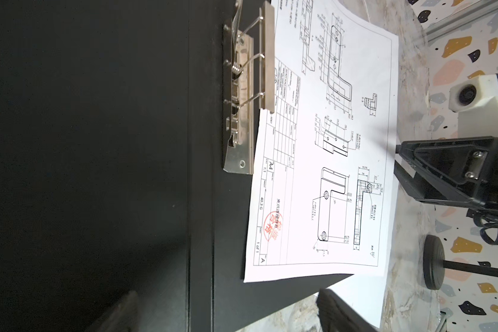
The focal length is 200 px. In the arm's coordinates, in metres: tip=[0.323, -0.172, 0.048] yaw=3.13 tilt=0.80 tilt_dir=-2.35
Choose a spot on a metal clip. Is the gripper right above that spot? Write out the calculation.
Metal clip: at (240, 96)
Going straight down, the gripper lands at: (197, 284)
Offset right in the image ≈ 0.030 m
Offset up in the image ≈ 0.115 m
Image right, in the arm's axes = (cos(yaw), sin(yaw)) = (cos(3.13), sin(3.13)) = (-1.000, 0.012)
Image up, in the arm's axes = (-sin(yaw), cos(yaw)) = (-0.012, -1.000)
Move = offset right · image right + offset up · image up = 0.030 · (-1.000, 0.012) + 0.115 · (-0.012, -1.000) = (-0.031, -0.115) m
Target = tip + move = (0.323, -0.172) + (-0.031, -0.115) = (0.292, -0.287) m
Length of the move = √((-0.031)² + (-0.115)²) = 0.119 m
Lined up (within 0.02 m)? 0.119 ≥ 0.02, so no
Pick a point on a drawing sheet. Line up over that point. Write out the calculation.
Drawing sheet: at (324, 191)
Going straight down, the gripper lands at: (197, 284)
Offset right in the image ≈ 0.145 m
Offset up in the image ≈ 0.057 m
Image right, in the arm's axes = (cos(yaw), sin(yaw)) = (cos(3.13), sin(3.13)) = (-1.000, 0.012)
Image up, in the arm's axes = (-sin(yaw), cos(yaw)) = (-0.012, -1.000)
Move = offset right · image right + offset up · image up = 0.145 · (-1.000, 0.012) + 0.057 · (-0.012, -1.000) = (-0.146, -0.055) m
Target = tip + move = (0.323, -0.172) + (-0.146, -0.055) = (0.177, -0.227) m
Length of the move = √((-0.146)² + (-0.055)²) = 0.156 m
Lined up to begin with (within 0.02 m)? 0.156 ≥ 0.02, so no
